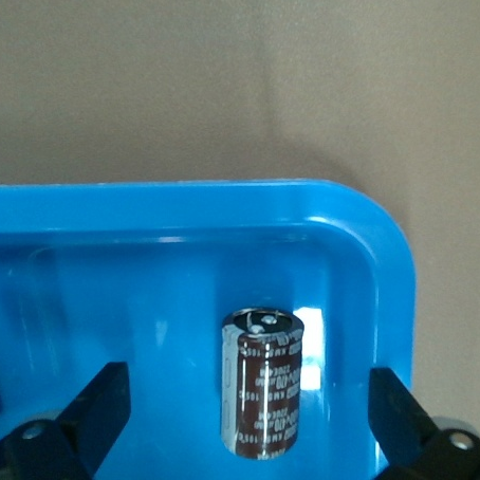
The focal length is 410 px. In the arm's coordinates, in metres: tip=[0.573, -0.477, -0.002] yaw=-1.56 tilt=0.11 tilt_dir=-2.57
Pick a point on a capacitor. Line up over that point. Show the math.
Capacitor: pixel (263, 383)
Spot straight below the gripper: (250, 385)
Offset right in the picture ≈ 0.005 m
Offset up in the picture ≈ 0.016 m
Picture right, in the arm's axes = (cos(yaw), sin(yaw)) = (cos(-1.56), sin(-1.56)) = (0.011, -1.000)
Picture up, in the arm's axes = (-sin(yaw), cos(yaw)) = (1.000, 0.011)
Move = offset right × picture right + offset up × picture up = 0.005 × (0.011, -1.000) + 0.016 × (1.000, 0.011) = (0.016, -0.005) m
Target = tip + move = (0.573, -0.477) + (0.016, -0.005) = (0.589, -0.482) m
Distance to move = √(0.016² + (-0.005)²) = 0.017 m
Lined up before the move (within 0.02 m)? 0.017 < 0.02, so yes
